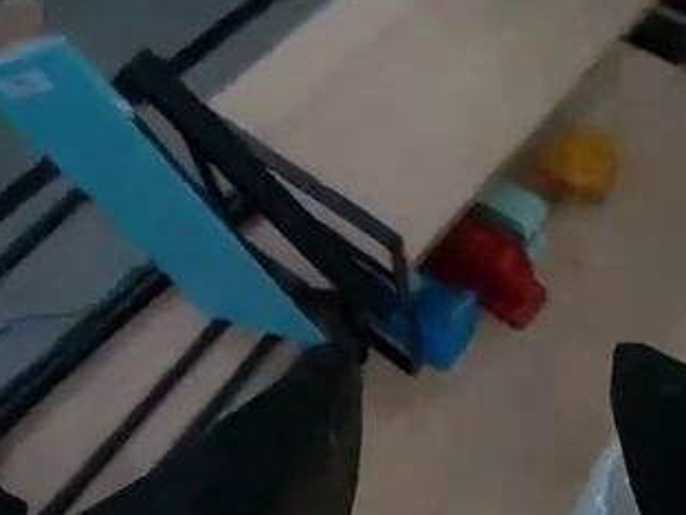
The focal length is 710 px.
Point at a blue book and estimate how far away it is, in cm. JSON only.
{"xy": [53, 97], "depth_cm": 35.7}
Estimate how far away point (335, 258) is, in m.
0.403
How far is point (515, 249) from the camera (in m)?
0.526
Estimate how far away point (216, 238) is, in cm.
39.7
